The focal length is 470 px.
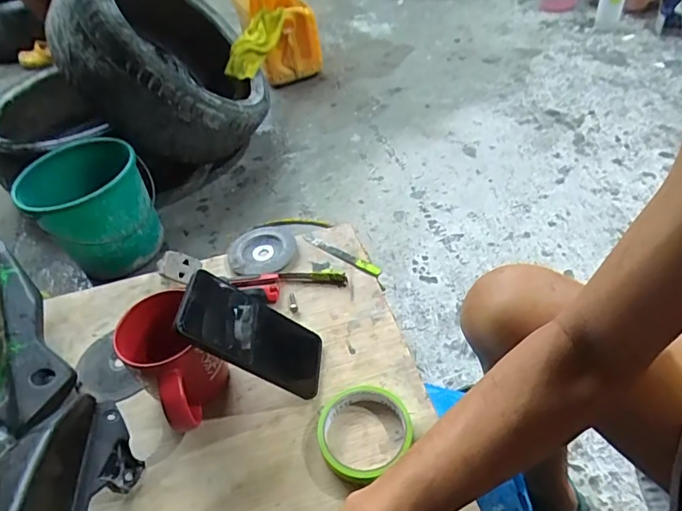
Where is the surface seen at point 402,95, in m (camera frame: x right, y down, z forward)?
(0.203, -0.532, 1.572)

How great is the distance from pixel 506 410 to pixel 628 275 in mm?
125

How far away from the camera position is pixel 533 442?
0.344 meters

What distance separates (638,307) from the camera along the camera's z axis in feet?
1.013

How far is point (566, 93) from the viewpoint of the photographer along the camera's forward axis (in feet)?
4.795

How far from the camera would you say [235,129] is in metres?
1.301

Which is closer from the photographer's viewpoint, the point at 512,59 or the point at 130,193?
the point at 130,193

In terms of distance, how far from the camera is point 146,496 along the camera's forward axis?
17.44 inches

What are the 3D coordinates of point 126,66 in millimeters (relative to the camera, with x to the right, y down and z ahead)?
(-505, -446, 1114)

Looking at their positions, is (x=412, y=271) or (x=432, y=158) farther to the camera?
(x=432, y=158)

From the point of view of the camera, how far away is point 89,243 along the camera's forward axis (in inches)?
42.75

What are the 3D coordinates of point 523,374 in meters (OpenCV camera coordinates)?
(0.137, 0.089, 0.355)

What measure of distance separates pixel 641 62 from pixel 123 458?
1768 millimetres

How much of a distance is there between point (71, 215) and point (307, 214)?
54.3 centimetres

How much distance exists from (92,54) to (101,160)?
24.3cm

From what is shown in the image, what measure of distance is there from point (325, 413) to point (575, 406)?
0.746 ft

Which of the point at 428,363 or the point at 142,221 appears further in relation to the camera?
the point at 142,221

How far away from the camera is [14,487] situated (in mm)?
334

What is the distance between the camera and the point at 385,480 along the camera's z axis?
0.333 metres

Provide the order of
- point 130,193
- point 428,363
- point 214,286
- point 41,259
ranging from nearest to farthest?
1. point 214,286
2. point 428,363
3. point 130,193
4. point 41,259

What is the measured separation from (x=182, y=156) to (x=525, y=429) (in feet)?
3.747

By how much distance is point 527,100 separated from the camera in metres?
1.473

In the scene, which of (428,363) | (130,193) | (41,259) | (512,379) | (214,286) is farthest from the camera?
(41,259)
